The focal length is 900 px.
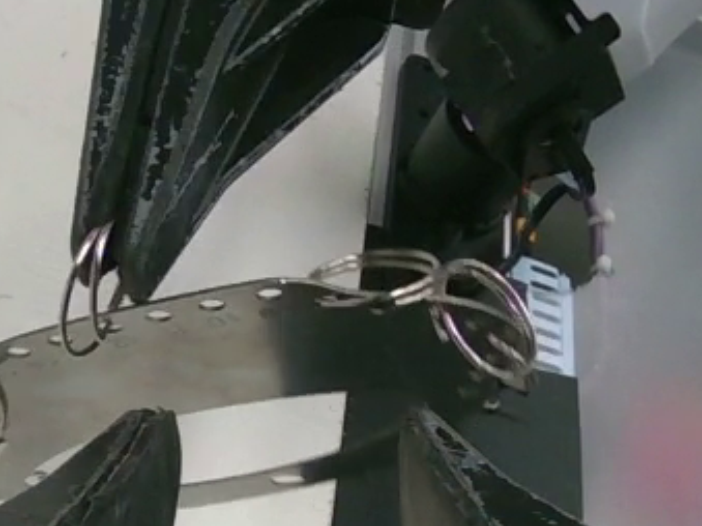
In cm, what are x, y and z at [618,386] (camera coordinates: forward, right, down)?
(50.4, 14.7, 6.9)

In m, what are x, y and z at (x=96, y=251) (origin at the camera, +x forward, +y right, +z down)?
(0.141, -0.041, -0.002)

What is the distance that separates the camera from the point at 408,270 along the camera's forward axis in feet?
1.612

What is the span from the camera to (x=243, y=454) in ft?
1.322

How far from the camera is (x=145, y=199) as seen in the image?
0.137 m

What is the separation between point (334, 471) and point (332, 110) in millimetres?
222

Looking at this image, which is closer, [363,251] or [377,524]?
[377,524]

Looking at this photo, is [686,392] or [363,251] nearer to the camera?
[363,251]

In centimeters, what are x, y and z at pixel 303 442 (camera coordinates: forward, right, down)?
(41.7, -2.3, 8.4)

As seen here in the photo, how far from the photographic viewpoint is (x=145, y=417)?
0.133 meters

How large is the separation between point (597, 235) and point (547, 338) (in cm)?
8.5

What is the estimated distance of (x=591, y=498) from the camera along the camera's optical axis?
45.7 centimetres

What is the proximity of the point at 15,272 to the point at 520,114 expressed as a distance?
243 mm

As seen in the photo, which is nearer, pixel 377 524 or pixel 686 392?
pixel 377 524

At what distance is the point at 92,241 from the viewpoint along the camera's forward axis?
140 mm

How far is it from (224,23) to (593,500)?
1.269ft

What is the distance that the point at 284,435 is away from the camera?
1.360 feet

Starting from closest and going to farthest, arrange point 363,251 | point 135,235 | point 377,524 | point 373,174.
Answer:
1. point 135,235
2. point 377,524
3. point 363,251
4. point 373,174

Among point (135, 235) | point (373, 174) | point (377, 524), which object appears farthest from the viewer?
point (373, 174)

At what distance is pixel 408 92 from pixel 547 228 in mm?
117

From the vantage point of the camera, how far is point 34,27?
492 mm

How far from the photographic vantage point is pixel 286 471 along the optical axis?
1.334ft

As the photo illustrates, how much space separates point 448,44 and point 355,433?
0.190 m
